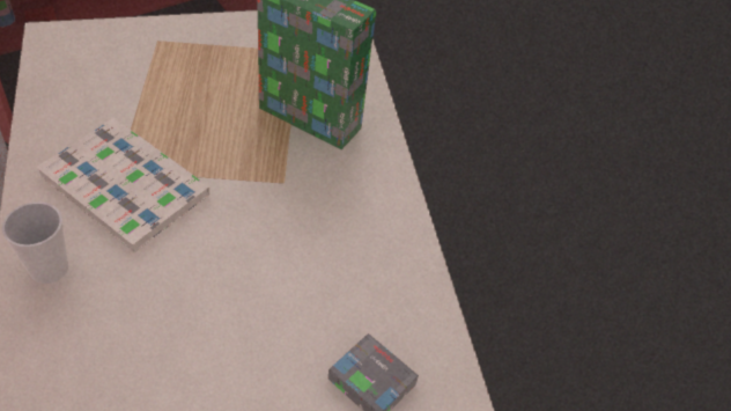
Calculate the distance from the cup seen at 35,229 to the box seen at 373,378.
48.8 centimeters

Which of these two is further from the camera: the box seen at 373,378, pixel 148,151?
Pixel 148,151

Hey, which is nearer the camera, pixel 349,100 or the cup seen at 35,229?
The cup seen at 35,229

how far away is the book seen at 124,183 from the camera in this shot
110.8 centimeters

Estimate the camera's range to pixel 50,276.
99.3 centimeters

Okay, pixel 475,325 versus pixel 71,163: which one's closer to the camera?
Pixel 71,163

